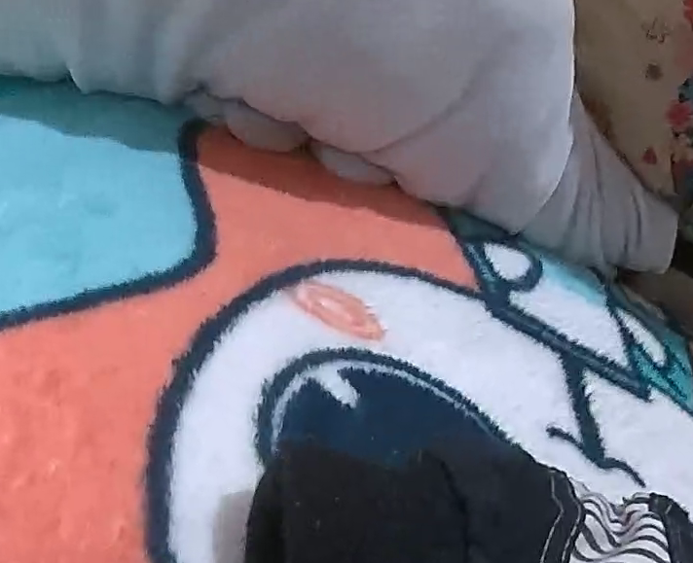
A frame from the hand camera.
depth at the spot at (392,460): 174 mm
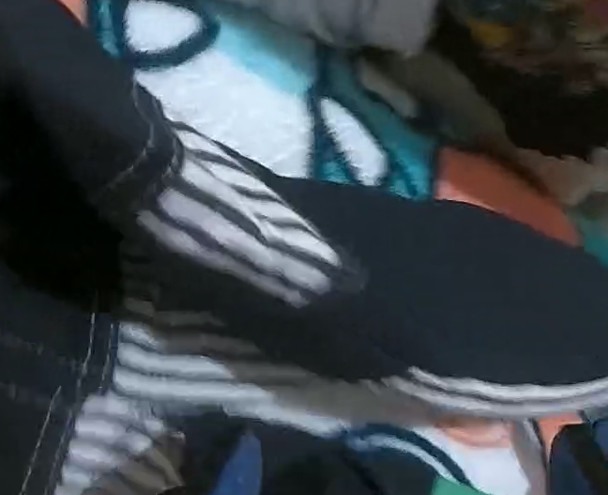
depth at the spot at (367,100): 244 mm
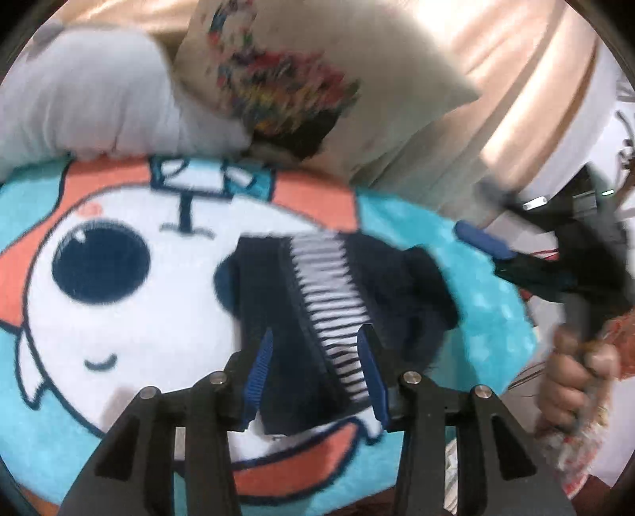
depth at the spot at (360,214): 335 mm
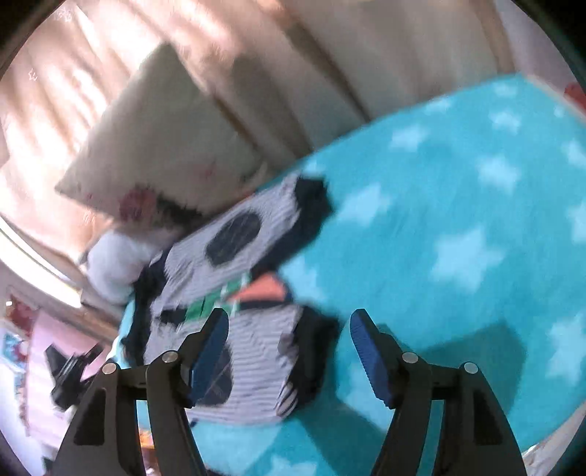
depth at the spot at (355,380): 139 mm
